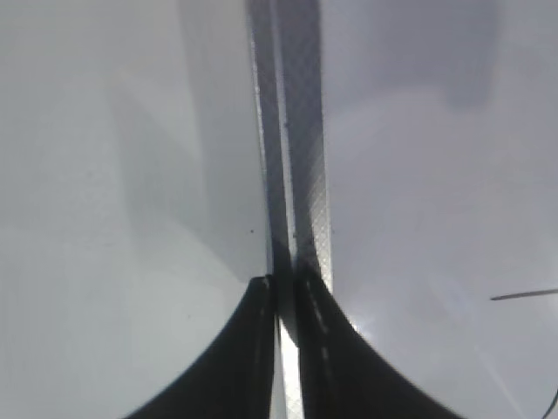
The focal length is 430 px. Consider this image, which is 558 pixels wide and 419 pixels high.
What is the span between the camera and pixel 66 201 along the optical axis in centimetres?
13.0

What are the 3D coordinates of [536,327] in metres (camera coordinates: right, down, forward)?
(0.090, 0.046, 0.151)

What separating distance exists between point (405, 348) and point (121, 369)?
0.327 feet

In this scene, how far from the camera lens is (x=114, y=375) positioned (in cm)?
15.2

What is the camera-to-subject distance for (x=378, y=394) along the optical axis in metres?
0.07

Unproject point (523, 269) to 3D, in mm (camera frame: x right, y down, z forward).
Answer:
(81, 25, 144)

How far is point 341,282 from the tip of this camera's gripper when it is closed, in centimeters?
2.9

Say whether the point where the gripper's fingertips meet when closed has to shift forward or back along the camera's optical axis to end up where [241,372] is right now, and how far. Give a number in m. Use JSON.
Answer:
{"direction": "back", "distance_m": 0.046}

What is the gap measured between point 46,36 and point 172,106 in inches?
1.41

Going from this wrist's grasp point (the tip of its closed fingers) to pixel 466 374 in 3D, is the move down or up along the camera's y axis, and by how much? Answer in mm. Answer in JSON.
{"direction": "down", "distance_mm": 29}

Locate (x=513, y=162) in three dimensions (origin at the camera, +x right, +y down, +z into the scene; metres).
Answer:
(0.072, -0.010, 0.133)

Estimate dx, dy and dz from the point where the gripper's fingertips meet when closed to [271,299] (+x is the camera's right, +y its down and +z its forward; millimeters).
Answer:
(-5, -10, -17)

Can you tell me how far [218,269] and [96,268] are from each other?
39 mm

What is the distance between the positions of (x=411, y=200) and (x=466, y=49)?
1.81 inches

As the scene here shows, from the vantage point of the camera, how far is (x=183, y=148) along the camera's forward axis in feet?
0.41

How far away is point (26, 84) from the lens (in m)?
0.12

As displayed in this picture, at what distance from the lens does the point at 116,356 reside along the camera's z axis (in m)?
0.15

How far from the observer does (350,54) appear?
4.67 inches

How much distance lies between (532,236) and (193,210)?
0.358 feet

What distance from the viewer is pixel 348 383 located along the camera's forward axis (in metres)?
0.07

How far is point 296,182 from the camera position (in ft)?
0.42

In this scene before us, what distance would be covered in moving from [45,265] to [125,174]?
0.134 feet
